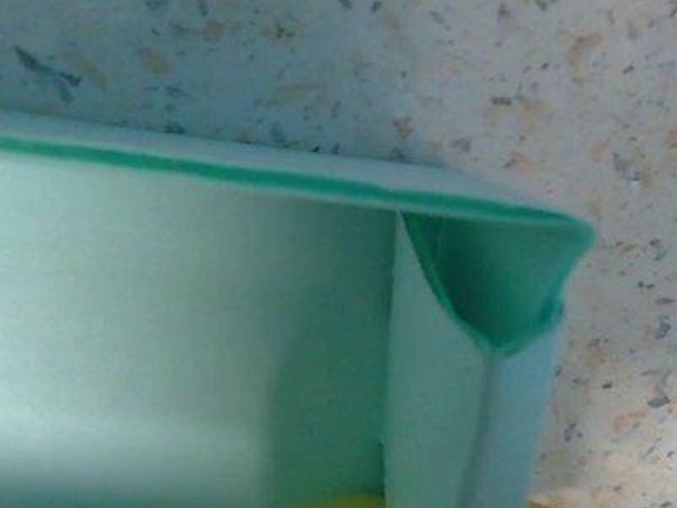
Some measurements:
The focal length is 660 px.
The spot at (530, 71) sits 7.7 centimetres from the camera.
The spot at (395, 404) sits 8.0 centimetres from the camera.
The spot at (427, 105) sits 7.7 centimetres from the camera.
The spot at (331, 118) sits 7.7 centimetres from the camera.
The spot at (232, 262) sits 8.1 centimetres from the camera.
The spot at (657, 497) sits 9.9 centimetres from the camera.
